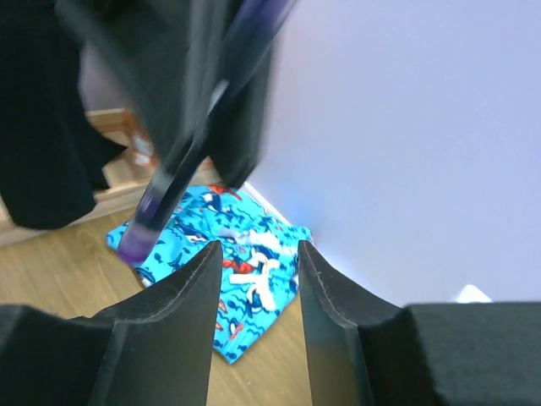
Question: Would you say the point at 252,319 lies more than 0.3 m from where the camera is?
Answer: Yes.

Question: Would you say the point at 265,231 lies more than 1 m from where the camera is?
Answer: No.

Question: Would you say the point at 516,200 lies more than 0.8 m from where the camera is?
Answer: No.

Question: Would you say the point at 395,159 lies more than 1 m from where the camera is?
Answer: No.

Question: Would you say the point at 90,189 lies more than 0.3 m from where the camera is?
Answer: Yes.

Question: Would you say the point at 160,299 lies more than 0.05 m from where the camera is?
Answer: Yes.

